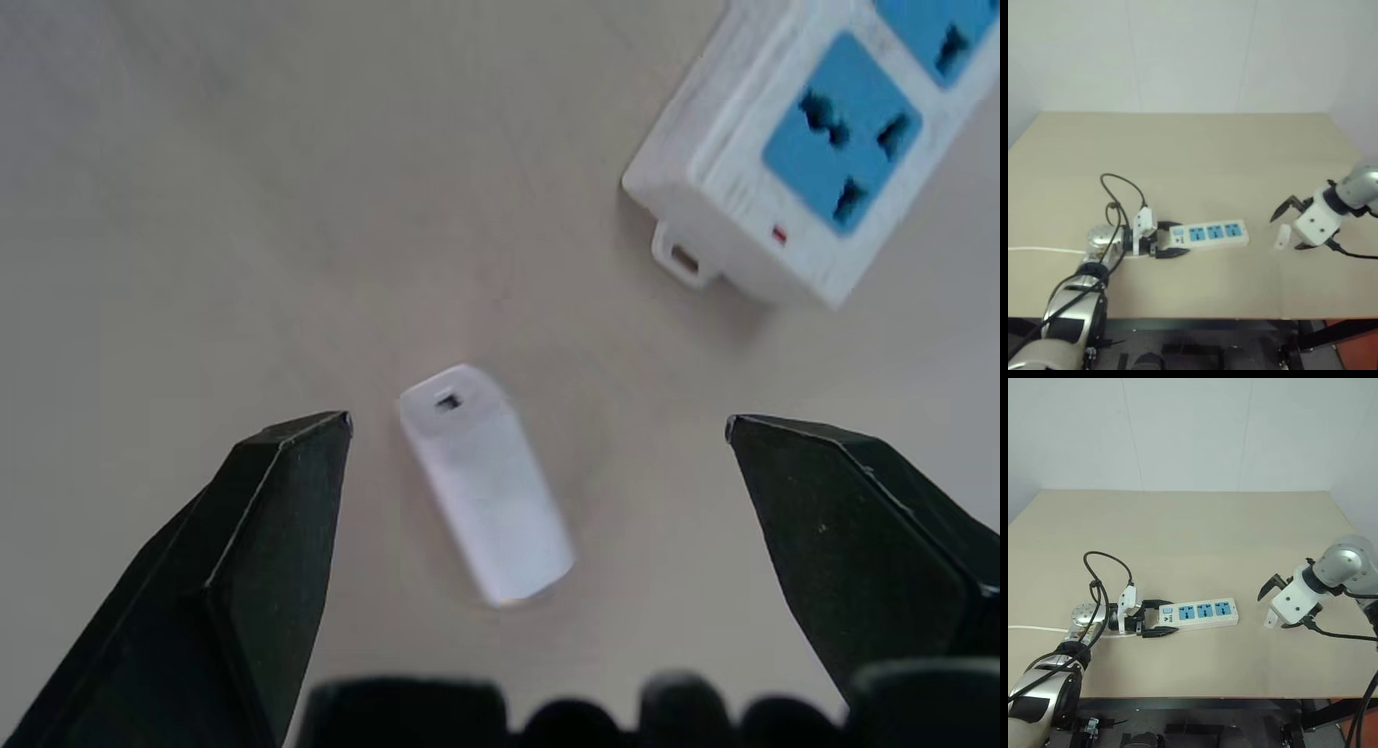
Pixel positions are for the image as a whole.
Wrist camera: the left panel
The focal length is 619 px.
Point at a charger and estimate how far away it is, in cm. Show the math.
Pixel: (487, 484)
Edges: (438, 506), (537, 462)
Apparent size = sqrt((537 - 438)^2 + (506 - 462)^2) = 108 px
Actual size ≈ 3.0 cm
Distance from the camera = focal length * actual size / apparent size = 619 * 3.0 / 108 = 17.2 cm
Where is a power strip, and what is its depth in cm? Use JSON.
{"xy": [813, 147], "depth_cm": 15.0}
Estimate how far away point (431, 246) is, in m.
0.160
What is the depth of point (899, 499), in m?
0.067
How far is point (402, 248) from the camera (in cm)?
15.7
